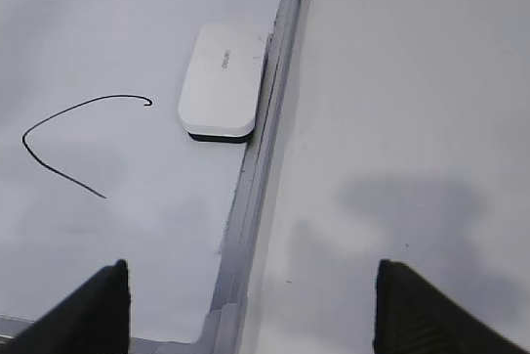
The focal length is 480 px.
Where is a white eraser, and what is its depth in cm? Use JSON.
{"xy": [224, 77], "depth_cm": 38.7}
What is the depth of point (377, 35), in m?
0.475
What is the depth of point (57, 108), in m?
0.416
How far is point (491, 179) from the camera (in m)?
0.372
